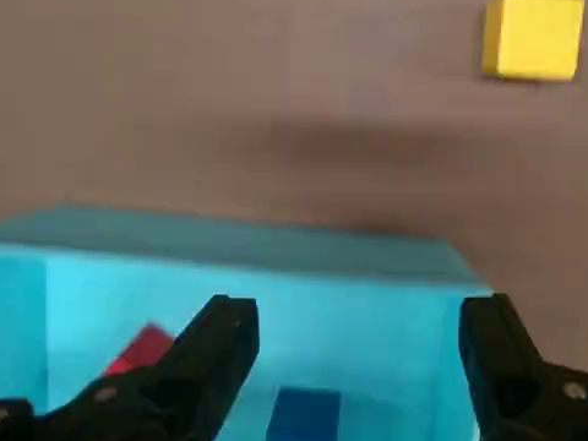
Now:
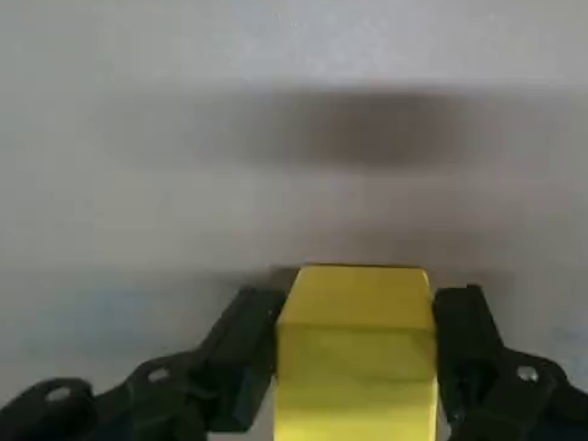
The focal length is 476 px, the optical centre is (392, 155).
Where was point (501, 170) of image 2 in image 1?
out of view
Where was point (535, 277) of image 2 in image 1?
out of view
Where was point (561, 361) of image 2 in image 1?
out of view
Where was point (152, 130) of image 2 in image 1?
out of view
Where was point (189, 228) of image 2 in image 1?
out of view
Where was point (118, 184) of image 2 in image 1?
out of view
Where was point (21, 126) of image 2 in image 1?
out of view
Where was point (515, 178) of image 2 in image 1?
out of view
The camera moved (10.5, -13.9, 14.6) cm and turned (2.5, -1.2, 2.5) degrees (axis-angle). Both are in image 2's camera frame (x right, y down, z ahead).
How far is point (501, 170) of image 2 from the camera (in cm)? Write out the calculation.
Match in image 1: out of view, so can't triangulate
Estimated depth ≈ 18.3 cm
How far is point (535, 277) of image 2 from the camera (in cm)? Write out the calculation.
Match in image 1: out of view, so can't triangulate
Estimated depth ≈ 18.9 cm
